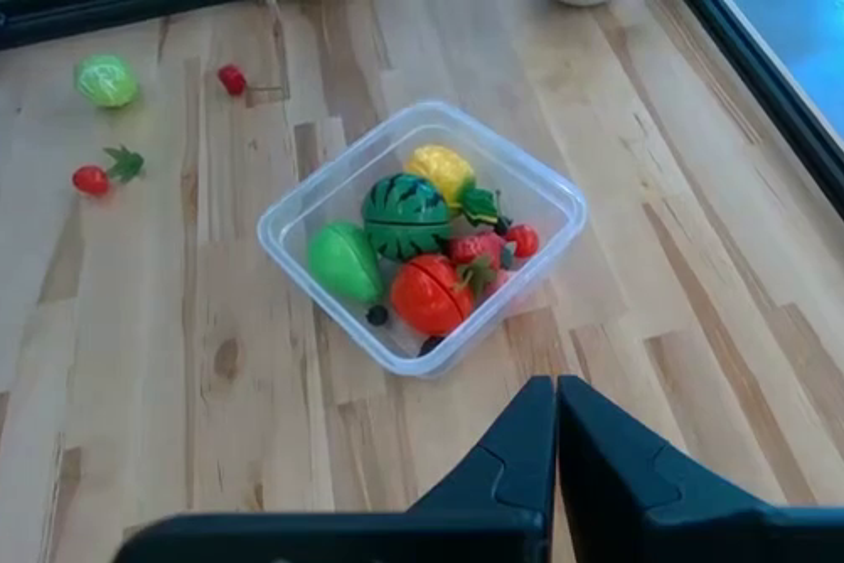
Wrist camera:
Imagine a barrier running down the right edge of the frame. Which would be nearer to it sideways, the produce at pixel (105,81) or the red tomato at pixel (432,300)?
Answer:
the red tomato
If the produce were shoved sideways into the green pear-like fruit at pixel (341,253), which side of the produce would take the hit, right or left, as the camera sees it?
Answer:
right
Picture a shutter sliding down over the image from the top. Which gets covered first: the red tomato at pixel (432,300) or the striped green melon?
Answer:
the striped green melon
